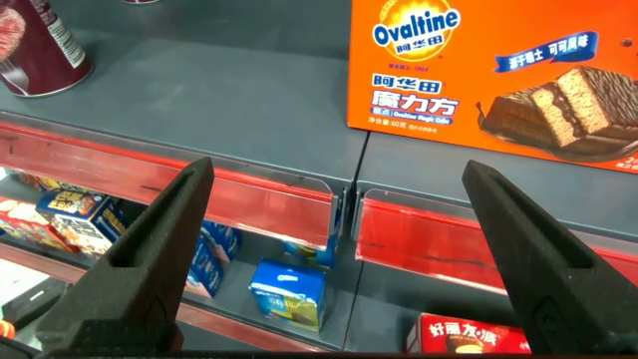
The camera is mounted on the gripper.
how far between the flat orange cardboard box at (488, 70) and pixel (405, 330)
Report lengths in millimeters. 437
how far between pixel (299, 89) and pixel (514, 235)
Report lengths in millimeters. 205
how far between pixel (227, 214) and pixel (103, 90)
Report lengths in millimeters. 163
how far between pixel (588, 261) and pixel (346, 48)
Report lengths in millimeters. 268
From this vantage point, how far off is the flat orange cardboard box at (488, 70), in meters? 0.171
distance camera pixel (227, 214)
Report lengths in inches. 8.9
